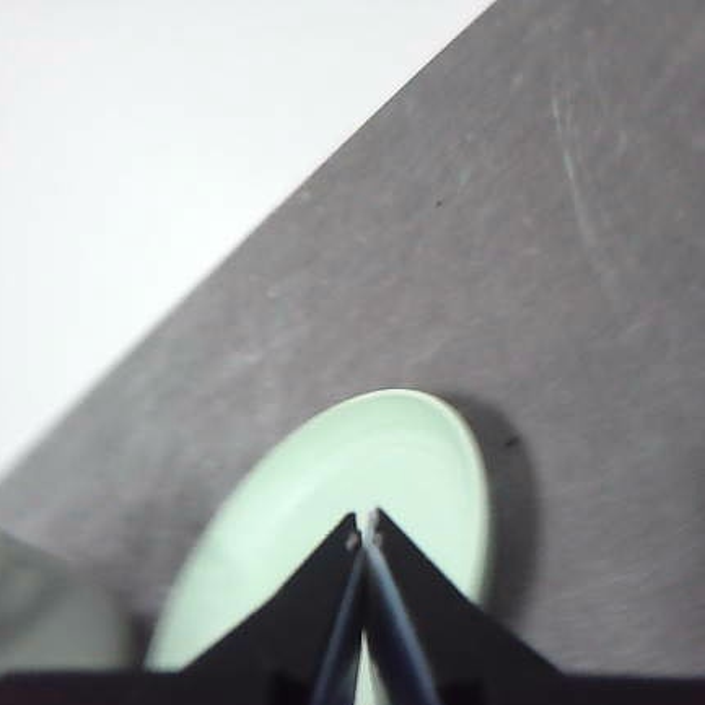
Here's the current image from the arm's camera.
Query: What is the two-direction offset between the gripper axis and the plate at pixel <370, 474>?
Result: 2 millimetres to the right and 93 millimetres down
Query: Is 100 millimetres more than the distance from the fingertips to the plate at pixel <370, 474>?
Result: No
